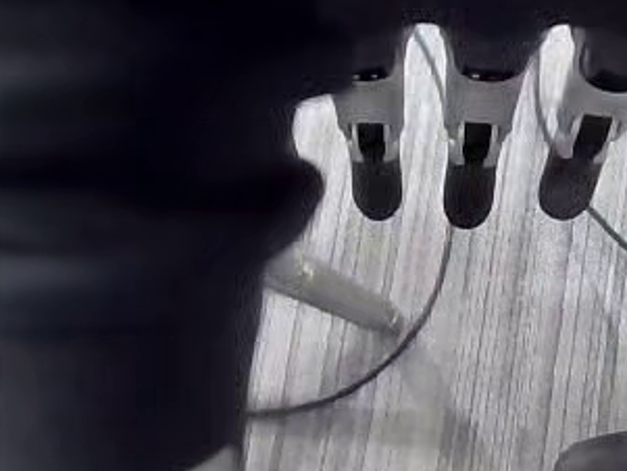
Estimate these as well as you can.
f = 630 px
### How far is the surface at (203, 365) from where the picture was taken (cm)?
About 6.9 centimeters.

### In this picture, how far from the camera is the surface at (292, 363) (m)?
About 0.695 meters.

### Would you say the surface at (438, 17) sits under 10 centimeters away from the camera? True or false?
True.

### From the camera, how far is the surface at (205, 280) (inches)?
About 2.5 inches.

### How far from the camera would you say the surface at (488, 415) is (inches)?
About 22.8 inches.

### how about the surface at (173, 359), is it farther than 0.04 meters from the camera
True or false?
True.

